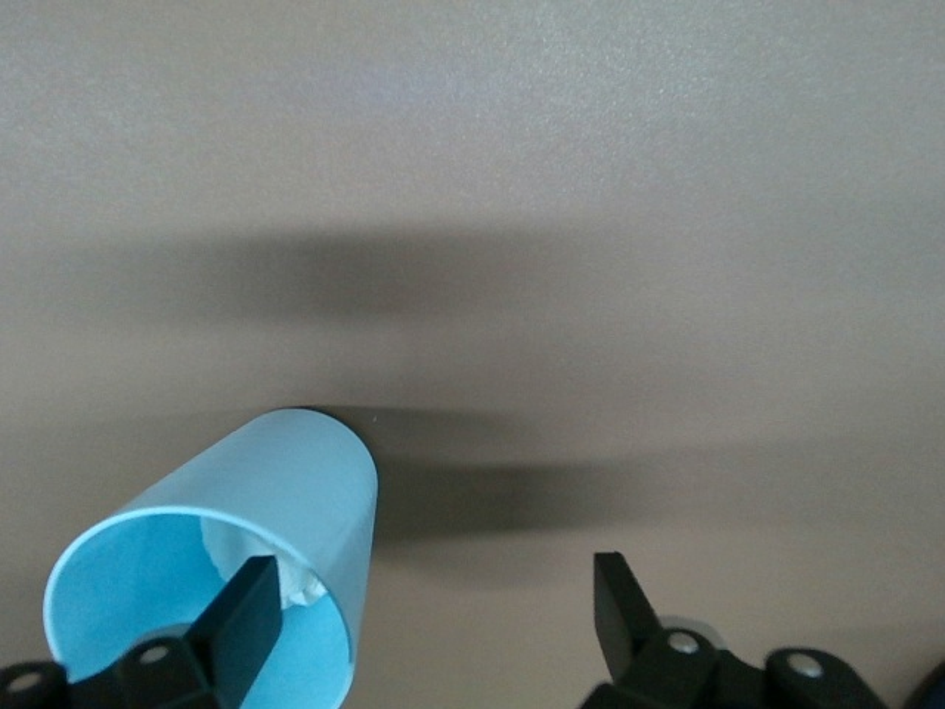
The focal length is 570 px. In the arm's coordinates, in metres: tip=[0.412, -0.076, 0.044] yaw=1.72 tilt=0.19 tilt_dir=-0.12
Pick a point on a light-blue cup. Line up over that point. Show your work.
Light-blue cup: pixel (287, 486)
Where the gripper would land: (452, 474)
Gap right in the image ~ -0.042 m
Gap up in the image ~ 0.024 m (measured parallel to the ground, though from here the point appears below the landing spot)
Image right, in the arm's axes = (cos(yaw), sin(yaw)) = (cos(1.72), sin(1.72)) = (-0.149, 0.989)
Image up, in the arm's axes = (-sin(yaw), cos(yaw)) = (-0.989, -0.149)
Move = gap right * image right + gap up * image up = -0.042 * (-0.149, 0.989) + 0.024 * (-0.989, -0.149) = (-0.017, -0.045) m
Goal = tip + move = (0.412, -0.076) + (-0.017, -0.045) = (0.395, -0.121) m
Length of the move = sqrt((-0.017)**2 + (-0.045)**2) = 0.048 m
Lined up to begin with (within 0.02 m)? 0.048 >= 0.02, so no
